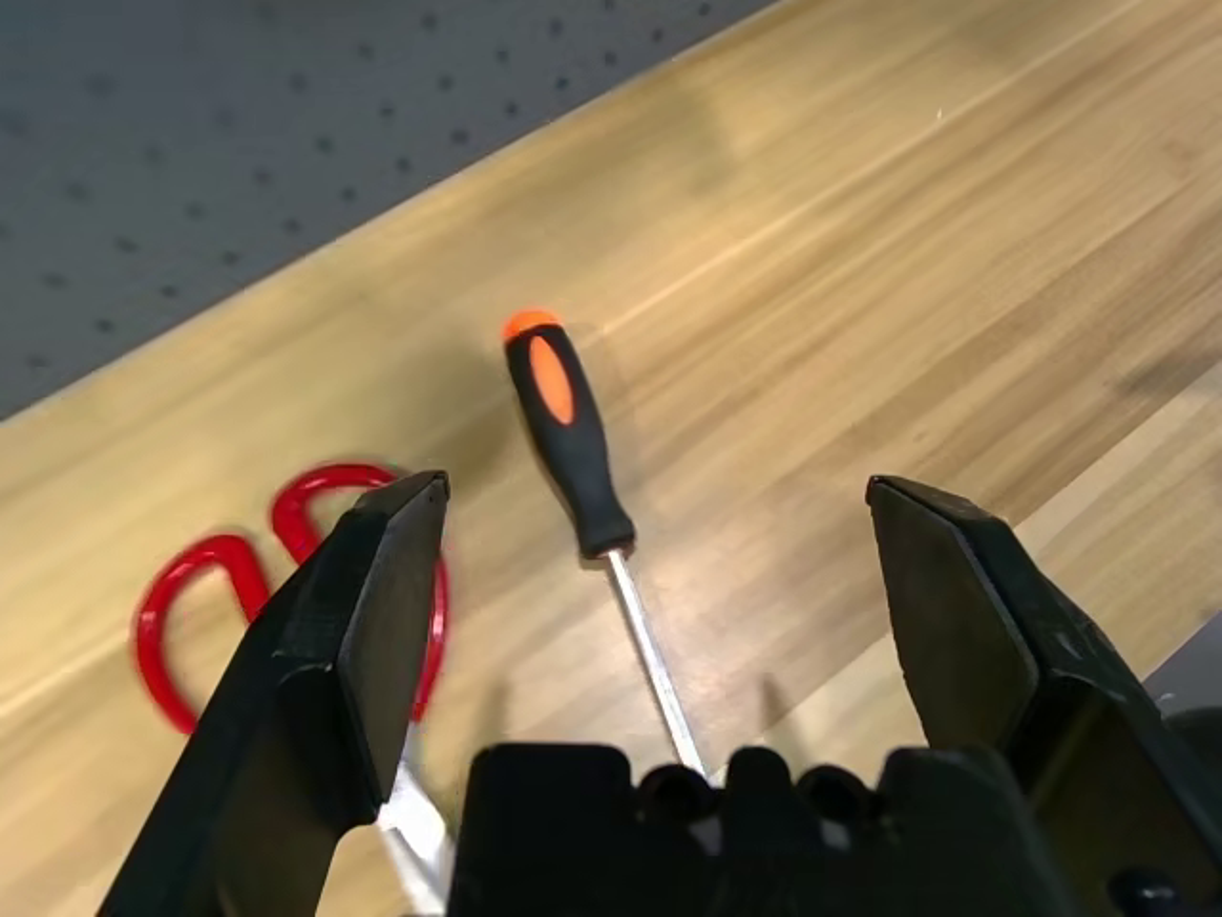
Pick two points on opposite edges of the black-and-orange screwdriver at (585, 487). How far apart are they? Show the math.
Actual size ≈ 13.5 cm
Endpoints: (527, 312), (662, 716)
Size in the image = sqrt((662 - 527)^2 + (716 - 312)^2) = 426 px
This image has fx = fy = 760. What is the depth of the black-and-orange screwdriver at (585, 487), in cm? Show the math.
Distance = focal length * actual size / size in the image = 760 * 13.5 / 426 = 24.1 cm
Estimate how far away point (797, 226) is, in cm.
27.8
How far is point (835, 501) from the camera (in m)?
0.233
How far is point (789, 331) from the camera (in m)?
0.260
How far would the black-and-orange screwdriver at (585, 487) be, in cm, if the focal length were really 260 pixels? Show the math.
Distance = focal length * actual size / size in the image = 260 * 13.5 / 426 = 8.2 cm
